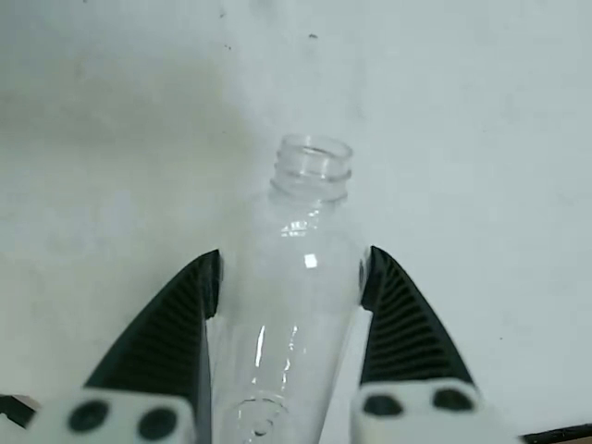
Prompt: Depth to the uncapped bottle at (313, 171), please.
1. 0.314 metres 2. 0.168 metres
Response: 2

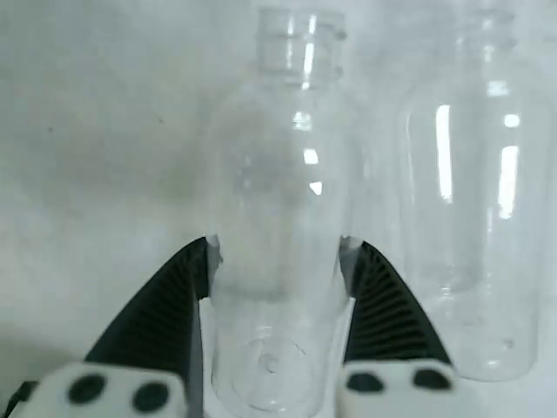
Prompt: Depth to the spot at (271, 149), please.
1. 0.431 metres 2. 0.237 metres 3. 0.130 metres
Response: 3

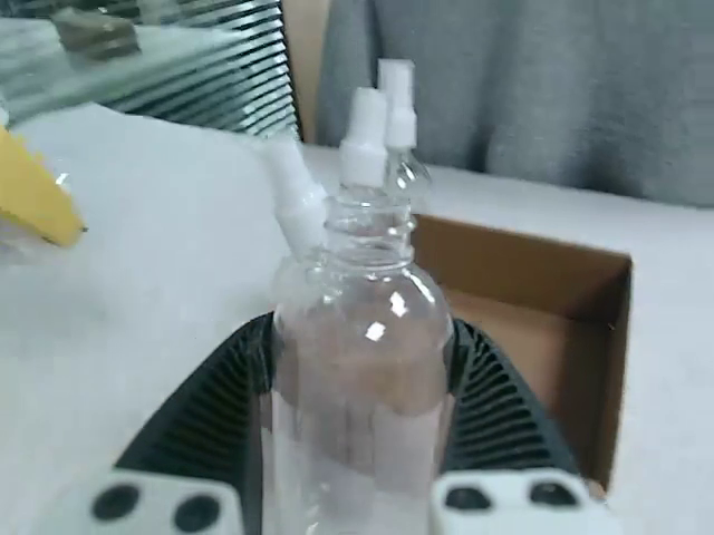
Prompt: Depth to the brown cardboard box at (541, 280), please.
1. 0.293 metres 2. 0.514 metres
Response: 1

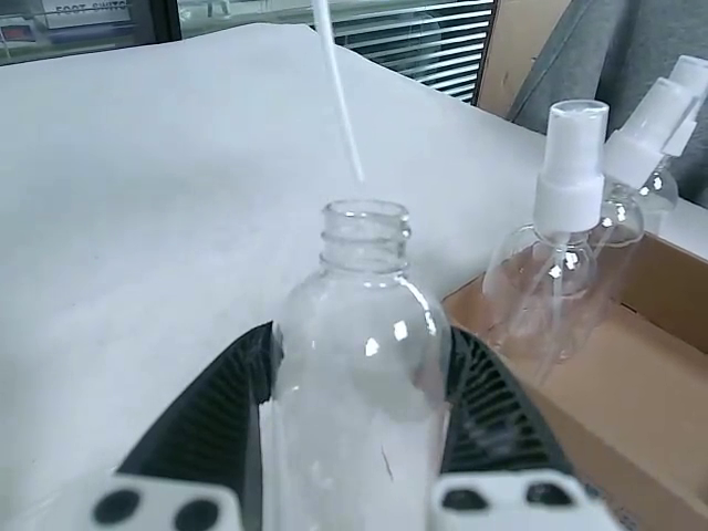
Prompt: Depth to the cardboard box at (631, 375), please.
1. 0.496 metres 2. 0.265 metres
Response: 2

